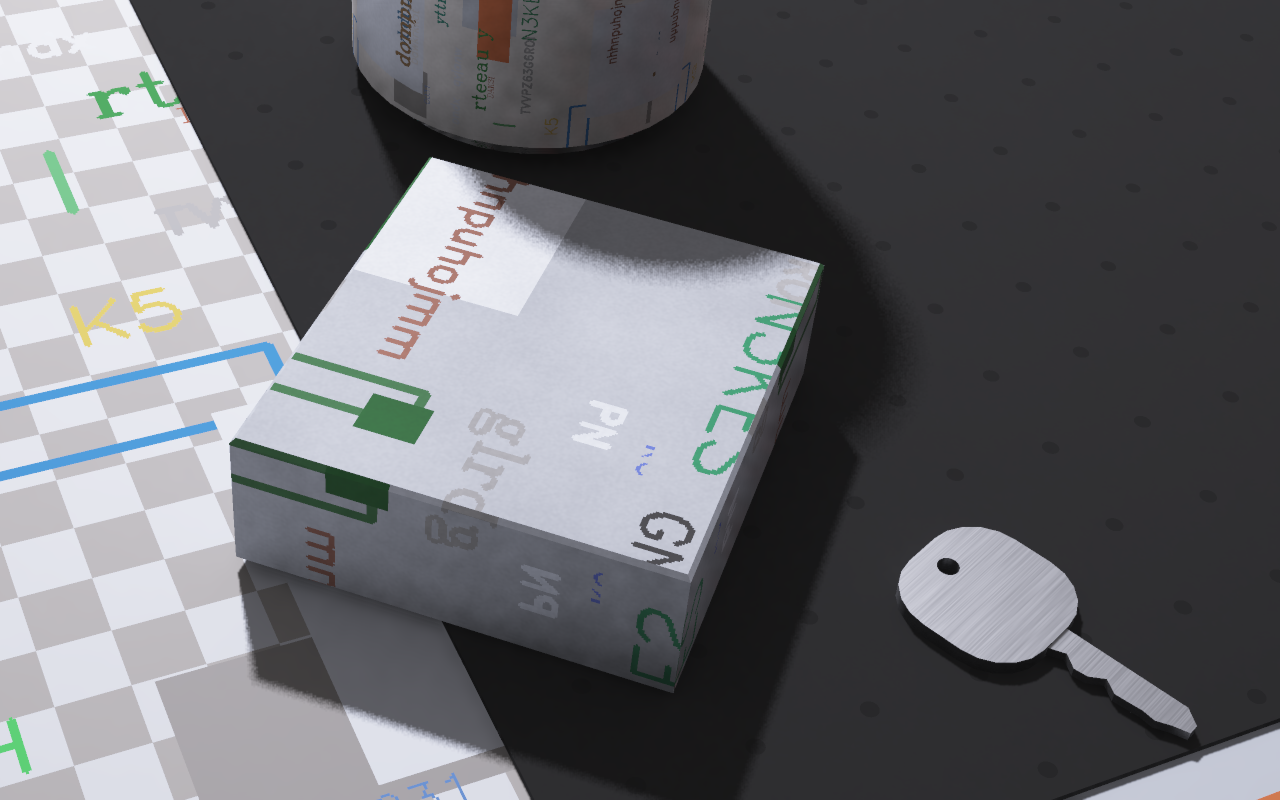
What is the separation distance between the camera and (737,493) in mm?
343

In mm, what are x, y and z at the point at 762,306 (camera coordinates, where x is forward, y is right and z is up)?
(365, 22, 16)

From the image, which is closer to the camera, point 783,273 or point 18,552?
point 18,552

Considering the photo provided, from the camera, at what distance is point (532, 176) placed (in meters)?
0.433

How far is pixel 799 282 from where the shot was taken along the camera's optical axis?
371mm

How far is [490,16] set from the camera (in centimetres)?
41.0

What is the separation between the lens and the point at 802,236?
1.400ft

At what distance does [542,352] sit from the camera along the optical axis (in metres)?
0.351

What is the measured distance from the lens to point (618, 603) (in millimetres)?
325

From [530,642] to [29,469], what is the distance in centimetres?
9.5

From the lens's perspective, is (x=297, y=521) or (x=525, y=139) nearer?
(x=297, y=521)

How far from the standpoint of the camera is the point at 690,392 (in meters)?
0.347

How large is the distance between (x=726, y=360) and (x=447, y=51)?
0.106 meters

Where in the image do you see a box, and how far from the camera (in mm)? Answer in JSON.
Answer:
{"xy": [530, 420], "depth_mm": 338}

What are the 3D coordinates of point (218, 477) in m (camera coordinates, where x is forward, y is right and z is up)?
(0.363, -0.074, -0.014)

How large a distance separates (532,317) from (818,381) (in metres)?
0.065

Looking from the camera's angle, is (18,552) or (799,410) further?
(799,410)

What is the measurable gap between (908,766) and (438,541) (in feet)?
0.271
